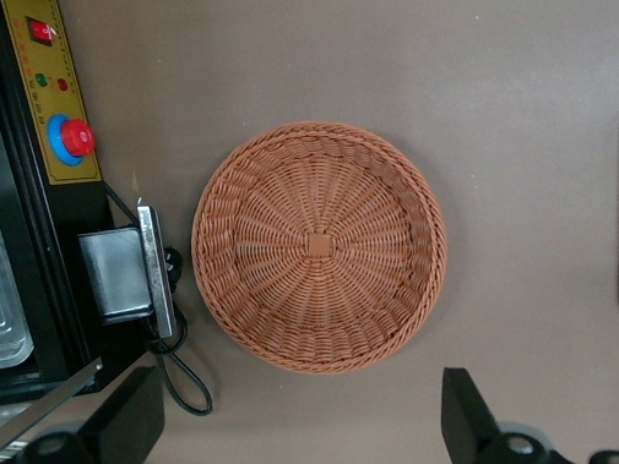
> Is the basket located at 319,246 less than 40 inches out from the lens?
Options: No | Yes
Yes
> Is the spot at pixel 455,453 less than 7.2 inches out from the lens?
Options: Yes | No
Yes
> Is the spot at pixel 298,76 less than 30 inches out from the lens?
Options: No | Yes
Yes
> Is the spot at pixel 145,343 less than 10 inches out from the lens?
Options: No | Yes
No
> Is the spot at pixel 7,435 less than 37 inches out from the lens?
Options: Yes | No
Yes
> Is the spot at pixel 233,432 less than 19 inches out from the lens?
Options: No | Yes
No
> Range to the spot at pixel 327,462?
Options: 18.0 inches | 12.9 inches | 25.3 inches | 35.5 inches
25.3 inches
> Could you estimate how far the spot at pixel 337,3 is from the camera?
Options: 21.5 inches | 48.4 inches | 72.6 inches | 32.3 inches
21.5 inches
